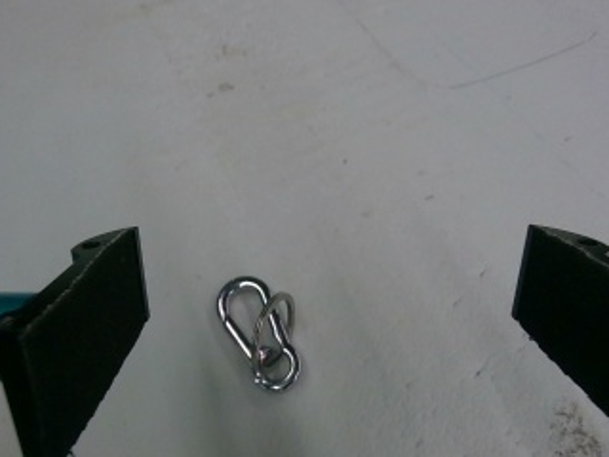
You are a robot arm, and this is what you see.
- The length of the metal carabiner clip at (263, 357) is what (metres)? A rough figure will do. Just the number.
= 0.05
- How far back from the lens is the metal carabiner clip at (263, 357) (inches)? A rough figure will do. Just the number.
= 6
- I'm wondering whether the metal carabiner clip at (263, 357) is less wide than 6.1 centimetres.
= Yes
